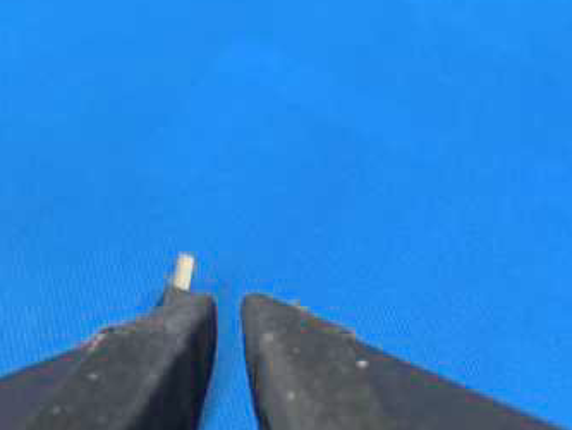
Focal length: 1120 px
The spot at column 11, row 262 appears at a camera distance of twenty-seven centimetres.
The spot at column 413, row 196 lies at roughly thirty-two centimetres from the camera.
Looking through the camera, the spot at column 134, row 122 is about thirty-one centimetres away.
